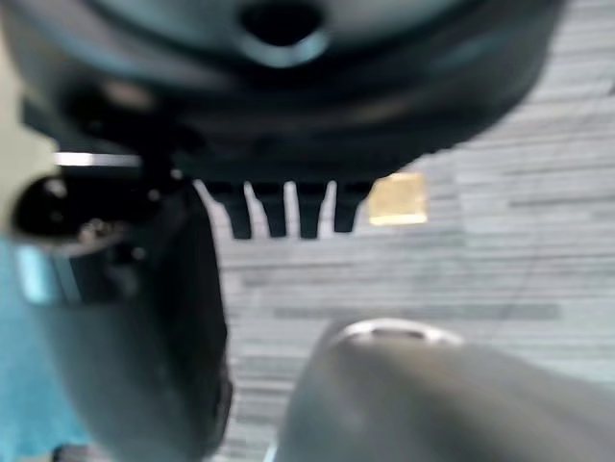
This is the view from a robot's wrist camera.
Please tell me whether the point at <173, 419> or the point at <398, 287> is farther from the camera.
The point at <398, 287>.

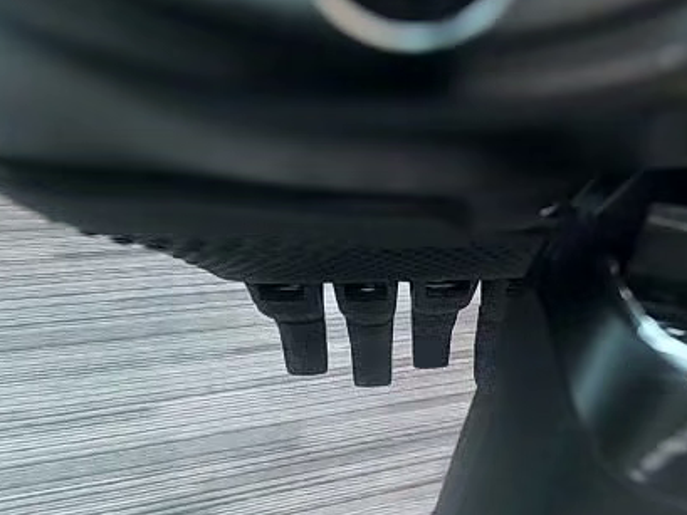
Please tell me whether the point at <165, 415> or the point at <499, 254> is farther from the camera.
The point at <165, 415>.

